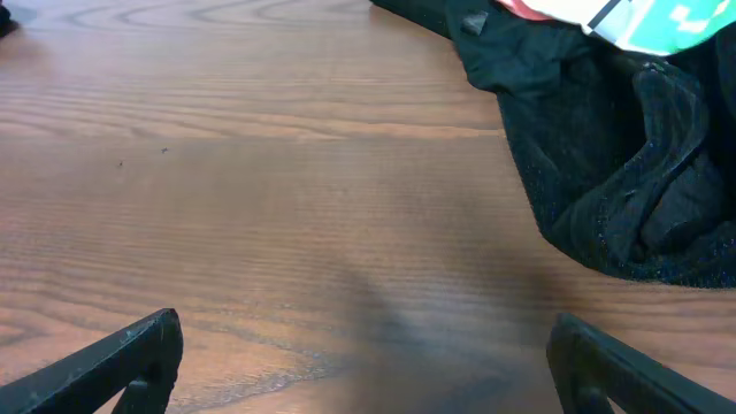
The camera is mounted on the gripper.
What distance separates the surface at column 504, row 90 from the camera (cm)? 31.4 cm
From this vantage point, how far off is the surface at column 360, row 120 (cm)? 33.2 cm
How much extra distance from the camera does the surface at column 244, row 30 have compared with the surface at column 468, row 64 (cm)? 10.8 cm
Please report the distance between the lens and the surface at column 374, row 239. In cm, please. 25.2 cm
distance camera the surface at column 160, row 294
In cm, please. 23.9 cm
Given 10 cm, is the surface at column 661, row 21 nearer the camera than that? No
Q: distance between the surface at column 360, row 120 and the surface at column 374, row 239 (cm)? 12.7 cm
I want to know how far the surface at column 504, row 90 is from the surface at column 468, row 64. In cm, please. 5.4 cm
